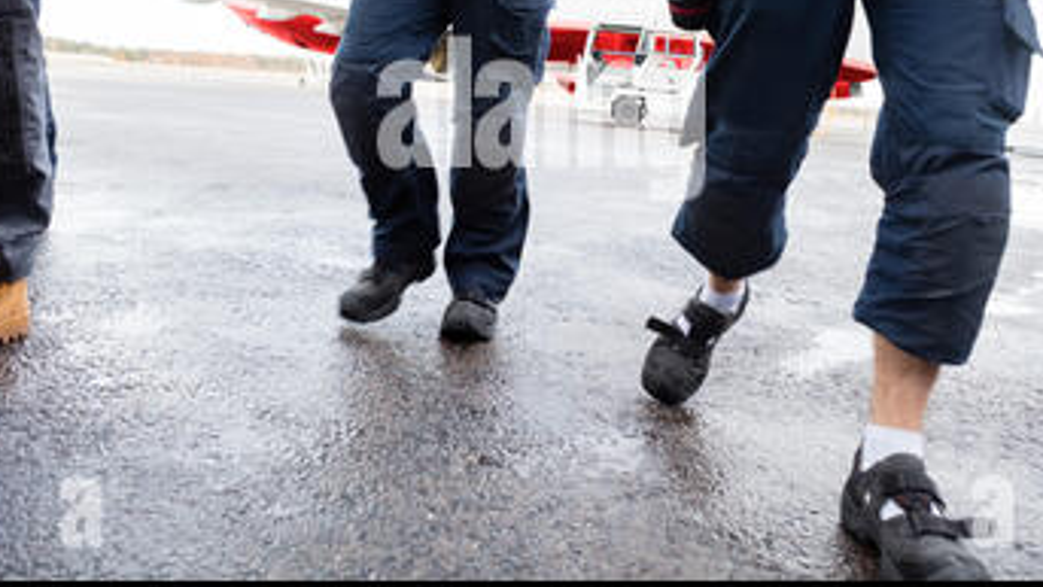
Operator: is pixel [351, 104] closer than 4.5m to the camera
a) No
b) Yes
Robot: b
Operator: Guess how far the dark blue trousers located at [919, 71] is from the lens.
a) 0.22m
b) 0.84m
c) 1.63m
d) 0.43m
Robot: c
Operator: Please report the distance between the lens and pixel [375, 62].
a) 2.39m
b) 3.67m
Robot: a
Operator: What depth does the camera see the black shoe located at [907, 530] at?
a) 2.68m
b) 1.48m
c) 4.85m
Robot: b
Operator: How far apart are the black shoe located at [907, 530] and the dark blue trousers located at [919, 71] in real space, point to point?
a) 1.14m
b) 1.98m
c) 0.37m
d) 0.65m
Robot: d
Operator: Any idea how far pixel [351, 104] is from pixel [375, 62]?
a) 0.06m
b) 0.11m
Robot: b
